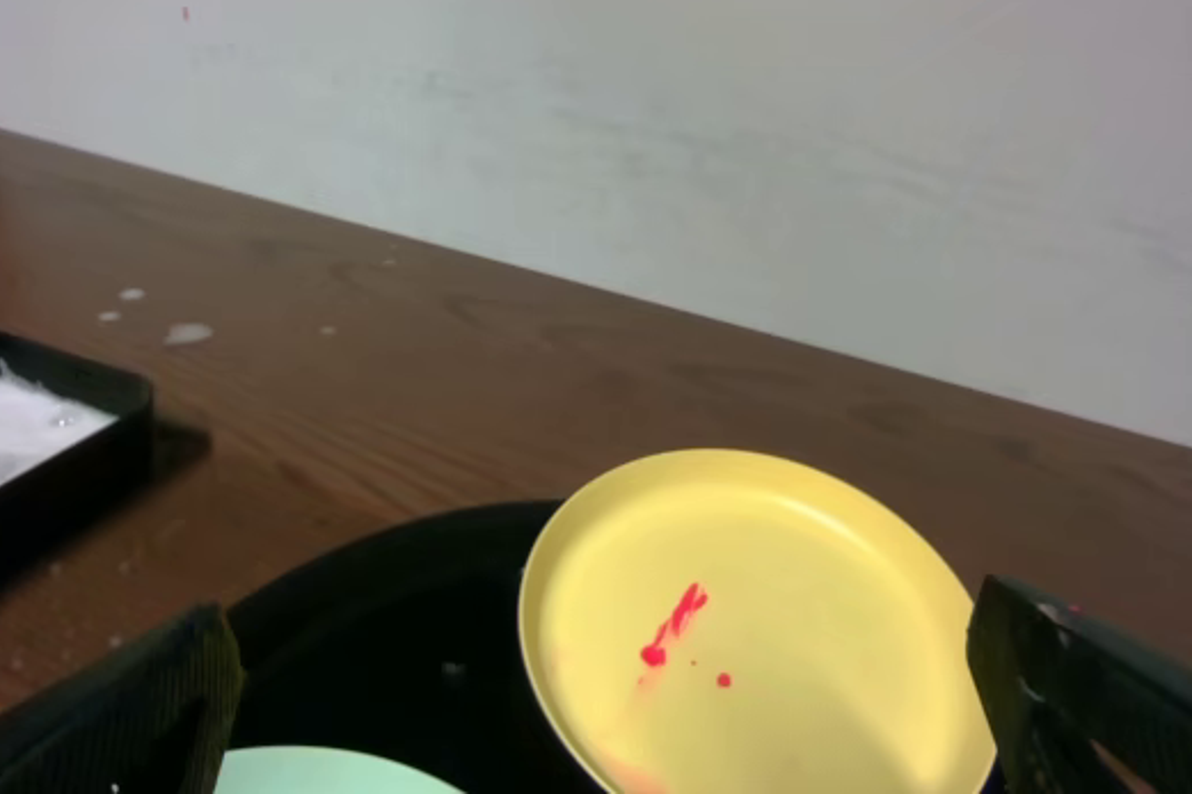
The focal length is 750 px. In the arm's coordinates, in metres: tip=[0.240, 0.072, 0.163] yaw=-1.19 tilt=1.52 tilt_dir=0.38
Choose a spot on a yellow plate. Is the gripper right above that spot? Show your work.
Yellow plate: at (774, 612)
Where the gripper would land: below the picture
Offset right in the picture ~ 0.099 m
Offset up in the picture ~ 0.167 m
Picture right, in the arm's axes = (cos(yaw), sin(yaw)) = (cos(-1.19), sin(-1.19)) = (0.372, -0.928)
Picture up, in the arm's axes = (-sin(yaw), cos(yaw)) = (0.928, 0.372)
Move = offset right * picture right + offset up * picture up = 0.099 * (0.372, -0.928) + 0.167 * (0.928, 0.372) = (0.192, -0.030) m
Goal = tip + move = (0.240, 0.072) + (0.192, -0.030) = (0.432, 0.042) m
Length of the move = sqrt(0.192**2 + (-0.030)**2) = 0.194 m
Lined up (within 0.02 m)? 0.194 >= 0.02, so no
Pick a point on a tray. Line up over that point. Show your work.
Tray: at (383, 623)
Where the gripper would land: below the picture
Offset right in the picture ~ -0.063 m
Offset up in the picture ~ 0.154 m
Picture right, in the arm's axes = (cos(yaw), sin(yaw)) = (cos(-1.19), sin(-1.19)) = (0.372, -0.928)
Picture up, in the arm's axes = (-sin(yaw), cos(yaw)) = (0.928, 0.372)
Move = offset right * picture right + offset up * picture up = -0.063 * (0.372, -0.928) + 0.154 * (0.928, 0.372) = (0.119, 0.116) m
Goal = tip + move = (0.240, 0.072) + (0.119, 0.116) = (0.359, 0.188) m
Length of the move = sqrt(0.119**2 + 0.116**2) = 0.166 m
Already lined up (within 0.02 m)? 0.166 >= 0.02, so no
